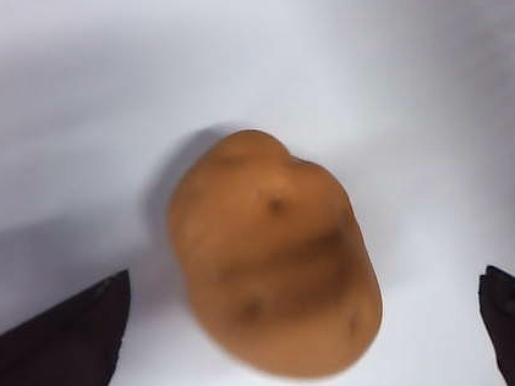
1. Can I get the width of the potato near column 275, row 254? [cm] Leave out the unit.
6.9
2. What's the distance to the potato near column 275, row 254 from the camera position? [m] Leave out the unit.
0.190
